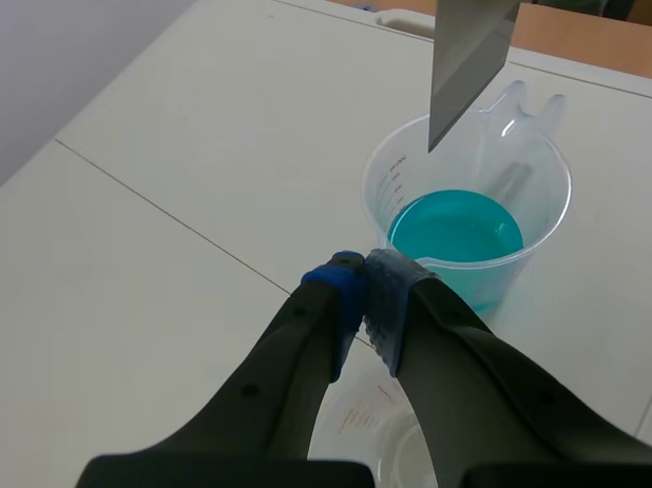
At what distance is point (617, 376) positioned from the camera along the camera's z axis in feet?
0.704

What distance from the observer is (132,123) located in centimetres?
40.3

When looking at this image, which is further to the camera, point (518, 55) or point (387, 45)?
point (387, 45)

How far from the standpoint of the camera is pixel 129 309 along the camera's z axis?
0.304m

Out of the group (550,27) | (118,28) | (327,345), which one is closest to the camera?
(327,345)

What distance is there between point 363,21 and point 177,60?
19.5 centimetres

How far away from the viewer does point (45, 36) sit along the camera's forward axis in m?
0.483

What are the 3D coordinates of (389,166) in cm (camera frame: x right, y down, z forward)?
(3.6, -4.4, 23.3)

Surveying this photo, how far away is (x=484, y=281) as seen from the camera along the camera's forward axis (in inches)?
7.88

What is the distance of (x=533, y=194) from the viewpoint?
0.229 metres

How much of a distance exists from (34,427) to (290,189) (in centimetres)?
24.4

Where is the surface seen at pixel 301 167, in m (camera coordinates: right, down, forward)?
(-0.020, -0.061, 0.331)

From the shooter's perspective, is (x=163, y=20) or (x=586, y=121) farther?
(x=163, y=20)

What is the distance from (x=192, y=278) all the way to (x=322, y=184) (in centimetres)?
11.9

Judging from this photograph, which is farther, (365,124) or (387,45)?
(387,45)

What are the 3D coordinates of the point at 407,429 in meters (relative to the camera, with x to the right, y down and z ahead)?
(0.045, 0.103, 0.225)

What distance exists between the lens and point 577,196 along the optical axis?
267mm

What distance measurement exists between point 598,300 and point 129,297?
1.026ft

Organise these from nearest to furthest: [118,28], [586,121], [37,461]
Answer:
[37,461]
[586,121]
[118,28]

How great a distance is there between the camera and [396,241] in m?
0.255

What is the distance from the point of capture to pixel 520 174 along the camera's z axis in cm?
23.8

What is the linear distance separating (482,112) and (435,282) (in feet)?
0.520

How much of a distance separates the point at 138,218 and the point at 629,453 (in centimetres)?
35.4
